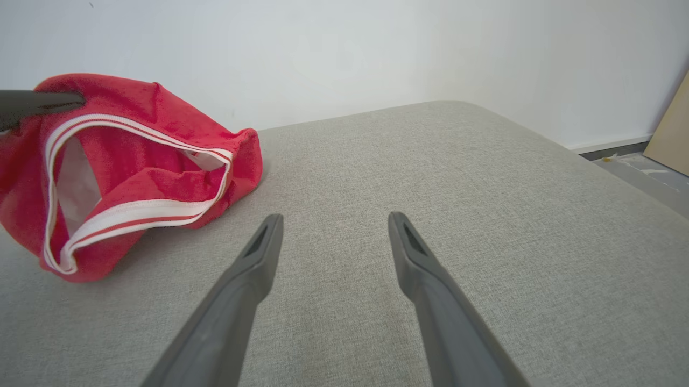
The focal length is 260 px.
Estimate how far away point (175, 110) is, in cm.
22.4
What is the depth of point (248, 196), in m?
0.27
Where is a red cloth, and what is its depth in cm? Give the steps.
Location: (135, 124)
Endpoints: (74, 74), (153, 226)
Apparent span = √((153 − 74)² + (226 − 74)²) = 171 px
Real span ≈ 11.9 cm
Distance from the camera = focal length × real span ÷ apparent span = 260 × 11.9 ÷ 171 = 18.1 cm
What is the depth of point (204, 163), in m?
0.23
